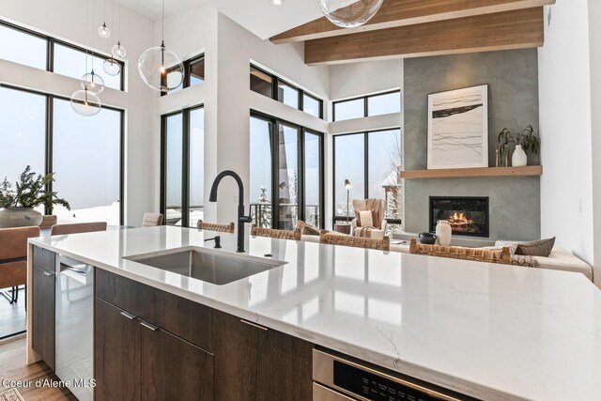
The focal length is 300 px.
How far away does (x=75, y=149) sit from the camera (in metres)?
4.82

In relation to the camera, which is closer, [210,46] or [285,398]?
[285,398]

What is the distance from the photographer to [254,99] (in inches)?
205

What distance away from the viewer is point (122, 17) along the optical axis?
16.7ft

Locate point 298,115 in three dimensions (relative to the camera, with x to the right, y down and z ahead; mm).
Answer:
(-50, -1835, 6398)

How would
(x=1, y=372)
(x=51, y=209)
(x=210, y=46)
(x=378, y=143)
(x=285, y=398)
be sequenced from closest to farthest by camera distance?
(x=285, y=398) → (x=1, y=372) → (x=51, y=209) → (x=210, y=46) → (x=378, y=143)

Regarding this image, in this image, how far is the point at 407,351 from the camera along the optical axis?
1.96 ft

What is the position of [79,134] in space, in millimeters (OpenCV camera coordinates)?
(-3621, -1076, 4879)

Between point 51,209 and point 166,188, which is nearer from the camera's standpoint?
point 51,209

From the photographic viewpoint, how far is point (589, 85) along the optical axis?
2.06 metres

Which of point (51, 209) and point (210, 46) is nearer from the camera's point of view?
point (51, 209)

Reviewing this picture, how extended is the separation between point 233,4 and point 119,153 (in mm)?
3297

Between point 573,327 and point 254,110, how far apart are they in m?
5.22

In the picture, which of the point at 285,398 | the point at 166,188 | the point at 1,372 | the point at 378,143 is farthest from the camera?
the point at 378,143

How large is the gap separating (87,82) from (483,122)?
587cm

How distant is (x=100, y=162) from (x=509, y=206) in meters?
7.00

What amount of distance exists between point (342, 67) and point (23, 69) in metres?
5.97

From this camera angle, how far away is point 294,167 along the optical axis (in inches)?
258

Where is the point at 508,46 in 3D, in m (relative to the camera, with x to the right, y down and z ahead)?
(3.13, -2.32, 4.48)

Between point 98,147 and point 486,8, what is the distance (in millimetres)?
6084

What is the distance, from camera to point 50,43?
445cm

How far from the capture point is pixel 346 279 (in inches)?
42.7

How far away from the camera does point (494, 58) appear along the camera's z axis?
517 centimetres
